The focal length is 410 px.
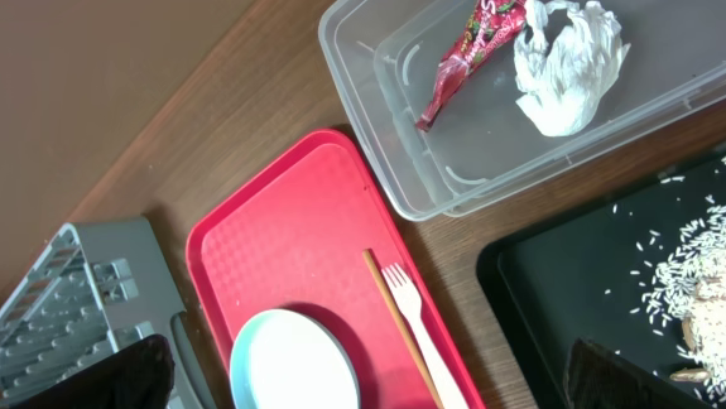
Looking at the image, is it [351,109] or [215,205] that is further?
[215,205]

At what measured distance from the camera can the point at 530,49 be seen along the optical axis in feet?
1.058

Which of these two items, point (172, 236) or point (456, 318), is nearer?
point (456, 318)

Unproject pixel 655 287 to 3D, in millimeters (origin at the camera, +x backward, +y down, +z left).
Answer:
(-301, 62, -220)

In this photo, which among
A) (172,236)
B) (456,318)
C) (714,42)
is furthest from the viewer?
(172,236)

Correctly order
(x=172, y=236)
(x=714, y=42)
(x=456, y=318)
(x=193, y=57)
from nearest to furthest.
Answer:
(x=714, y=42), (x=456, y=318), (x=193, y=57), (x=172, y=236)

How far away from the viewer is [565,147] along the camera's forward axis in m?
0.297

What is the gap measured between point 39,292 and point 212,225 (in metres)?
0.336

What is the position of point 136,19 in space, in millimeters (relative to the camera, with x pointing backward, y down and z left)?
(-448, -202, 247)

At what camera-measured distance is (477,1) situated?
34.6 cm

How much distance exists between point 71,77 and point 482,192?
1.577 ft

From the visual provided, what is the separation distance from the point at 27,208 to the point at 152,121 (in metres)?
0.275

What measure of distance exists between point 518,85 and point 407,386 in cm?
30.0

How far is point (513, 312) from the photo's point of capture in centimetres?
35.3

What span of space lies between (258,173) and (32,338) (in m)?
0.555

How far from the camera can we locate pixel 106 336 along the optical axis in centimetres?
69.2

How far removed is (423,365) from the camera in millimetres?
390

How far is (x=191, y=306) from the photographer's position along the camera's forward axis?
1.887ft

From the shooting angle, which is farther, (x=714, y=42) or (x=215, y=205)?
(x=215, y=205)

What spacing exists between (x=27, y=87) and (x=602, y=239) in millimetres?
605

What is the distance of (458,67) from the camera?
353 millimetres

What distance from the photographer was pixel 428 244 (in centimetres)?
39.4

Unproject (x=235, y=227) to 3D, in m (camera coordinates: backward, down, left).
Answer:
(-0.523, 0.030, 0.162)
